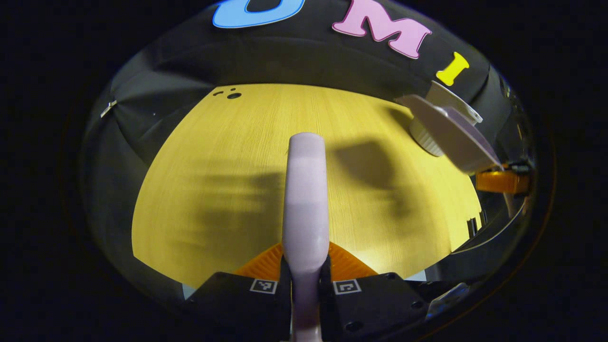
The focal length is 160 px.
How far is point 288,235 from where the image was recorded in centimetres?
10.4

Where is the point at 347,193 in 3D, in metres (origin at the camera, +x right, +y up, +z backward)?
(0.072, -0.036, -0.243)

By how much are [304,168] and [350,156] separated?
0.194 meters

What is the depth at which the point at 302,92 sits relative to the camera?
0.443 meters

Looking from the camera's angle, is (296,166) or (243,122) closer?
(296,166)

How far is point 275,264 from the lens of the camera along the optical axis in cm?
9.4

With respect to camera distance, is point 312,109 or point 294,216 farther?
point 312,109

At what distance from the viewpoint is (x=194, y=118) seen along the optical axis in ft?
1.032

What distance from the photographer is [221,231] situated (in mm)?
179

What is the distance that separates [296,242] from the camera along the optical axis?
100 millimetres

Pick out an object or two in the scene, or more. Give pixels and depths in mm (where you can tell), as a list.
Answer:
- yellow wood-grain desktop (228, 180): 228 mm
- small broom (306, 199): 115 mm
- garbage bin (427, 137): 338 mm
- dustpan (451, 135)

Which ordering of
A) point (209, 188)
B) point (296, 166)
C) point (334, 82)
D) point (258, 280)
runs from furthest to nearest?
point (334, 82) > point (209, 188) > point (296, 166) > point (258, 280)

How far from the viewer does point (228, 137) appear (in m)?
0.284

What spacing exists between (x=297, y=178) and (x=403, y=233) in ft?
0.750

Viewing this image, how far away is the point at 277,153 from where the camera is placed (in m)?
0.274

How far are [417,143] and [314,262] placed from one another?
0.484 m

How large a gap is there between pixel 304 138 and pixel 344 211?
0.147 m

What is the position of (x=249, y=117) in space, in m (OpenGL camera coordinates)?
(-0.134, 0.158, -0.330)
